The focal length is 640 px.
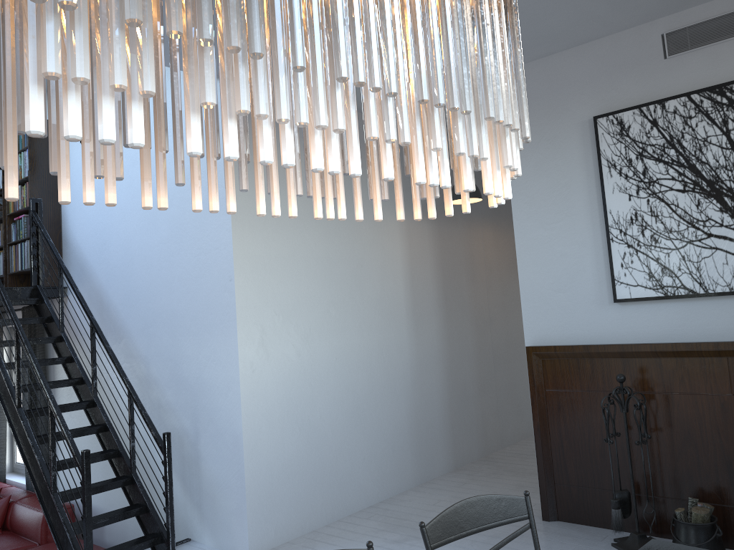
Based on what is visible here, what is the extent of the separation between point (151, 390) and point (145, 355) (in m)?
0.28

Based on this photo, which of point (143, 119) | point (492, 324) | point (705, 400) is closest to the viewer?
point (143, 119)

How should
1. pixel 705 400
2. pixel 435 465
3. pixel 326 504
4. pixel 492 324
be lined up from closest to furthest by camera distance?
pixel 705 400
pixel 326 504
pixel 435 465
pixel 492 324

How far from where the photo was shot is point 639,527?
12.8 ft

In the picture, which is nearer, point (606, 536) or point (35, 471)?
point (606, 536)

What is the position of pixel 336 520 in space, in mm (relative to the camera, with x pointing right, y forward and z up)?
(-230, 4801, -2054)

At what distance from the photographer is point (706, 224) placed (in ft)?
12.8

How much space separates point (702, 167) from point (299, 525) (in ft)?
11.8

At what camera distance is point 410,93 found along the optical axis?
0.69 m

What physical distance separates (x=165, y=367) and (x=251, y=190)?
1537mm

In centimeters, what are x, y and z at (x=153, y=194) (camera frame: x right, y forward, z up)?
(-170, 506, 44)

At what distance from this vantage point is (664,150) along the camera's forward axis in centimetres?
406

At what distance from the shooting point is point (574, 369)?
4400mm

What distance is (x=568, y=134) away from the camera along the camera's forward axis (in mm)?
4511

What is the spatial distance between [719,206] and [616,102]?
968 millimetres

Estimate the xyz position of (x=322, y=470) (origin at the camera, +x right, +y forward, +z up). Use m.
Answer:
(-0.33, 4.76, -1.66)

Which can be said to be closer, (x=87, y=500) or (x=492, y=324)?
(x=87, y=500)

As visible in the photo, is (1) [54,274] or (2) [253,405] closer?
(2) [253,405]

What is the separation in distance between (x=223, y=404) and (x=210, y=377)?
23cm

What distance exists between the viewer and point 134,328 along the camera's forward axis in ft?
17.0

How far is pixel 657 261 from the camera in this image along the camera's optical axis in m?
4.06

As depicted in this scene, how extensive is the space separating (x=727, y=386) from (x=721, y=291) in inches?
22.2

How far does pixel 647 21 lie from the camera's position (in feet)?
13.6
